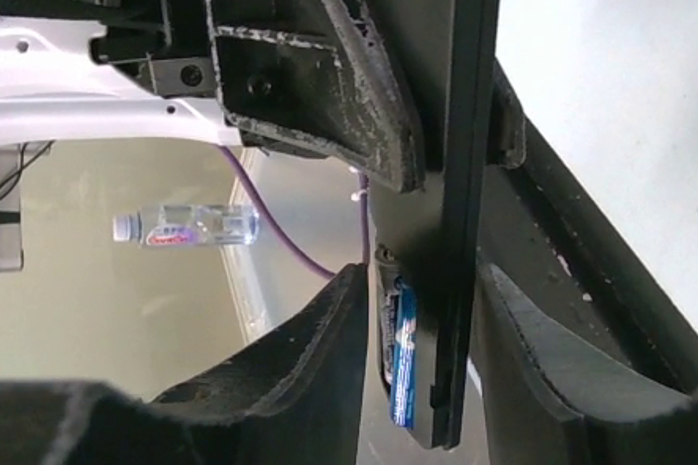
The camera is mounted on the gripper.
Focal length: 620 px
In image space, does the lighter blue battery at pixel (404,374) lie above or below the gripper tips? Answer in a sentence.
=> The lighter blue battery at pixel (404,374) appears below the gripper tips in the image.
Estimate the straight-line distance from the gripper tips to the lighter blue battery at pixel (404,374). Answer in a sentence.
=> It measures 2.4cm.
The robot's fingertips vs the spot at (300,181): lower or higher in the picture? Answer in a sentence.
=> In the picture, the robot's fingertips appear lower than the spot at (300,181).
